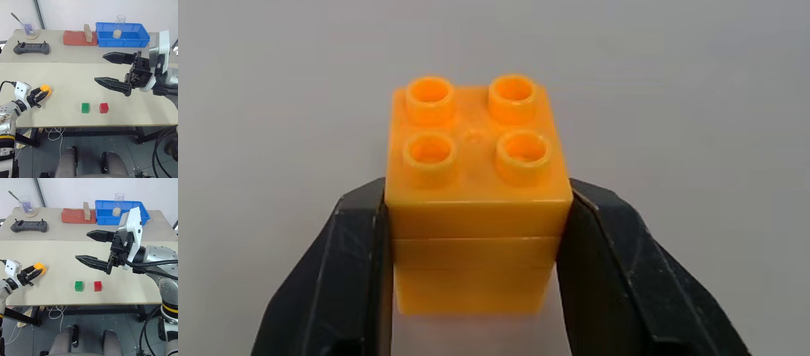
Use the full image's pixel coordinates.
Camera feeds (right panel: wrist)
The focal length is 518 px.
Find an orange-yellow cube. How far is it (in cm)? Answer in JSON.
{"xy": [475, 198], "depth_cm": 8.2}
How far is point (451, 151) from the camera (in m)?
0.084
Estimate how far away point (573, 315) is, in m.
0.082
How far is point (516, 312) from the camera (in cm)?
10.1
